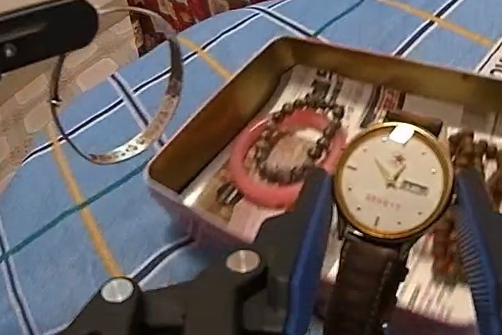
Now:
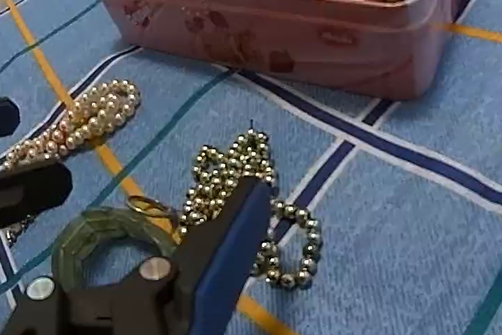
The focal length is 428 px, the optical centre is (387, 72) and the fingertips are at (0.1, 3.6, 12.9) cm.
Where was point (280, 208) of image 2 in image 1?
out of view
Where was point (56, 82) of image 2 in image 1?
[110, 262]
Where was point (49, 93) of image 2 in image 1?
[103, 271]
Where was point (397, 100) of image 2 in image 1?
out of view
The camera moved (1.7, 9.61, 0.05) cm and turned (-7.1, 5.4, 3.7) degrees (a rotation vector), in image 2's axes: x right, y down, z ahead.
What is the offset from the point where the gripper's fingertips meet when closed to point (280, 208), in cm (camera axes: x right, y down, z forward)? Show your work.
Match in image 1: out of view, so can't triangulate
Depth ≈ 14.5 cm
Right of the camera ≈ -3.9 cm
Down from the camera ≈ 4.9 cm
Offset = (right, down, depth) − fingertips = (-3.9, 4.9, 14.5) − (0.1, 3.6, 12.9) = (-4.0, 1.3, 1.6) cm
If I closed now, would that point be between the fingertips? maybe
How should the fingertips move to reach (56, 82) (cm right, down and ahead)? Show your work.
Match in image 1: (110, 262)
Lens distortion: too large to triangulate
Depth ≈ 20.1 cm
Right of the camera ≈ -20.0 cm
Down from the camera ≈ 0.6 cm
Offset = (right, down, depth) − fingertips = (-20.0, 0.6, 20.1) − (0.1, 3.6, 12.9) = (-20.1, -3.0, 7.2) cm
If I closed now, would that point be between the fingertips? no
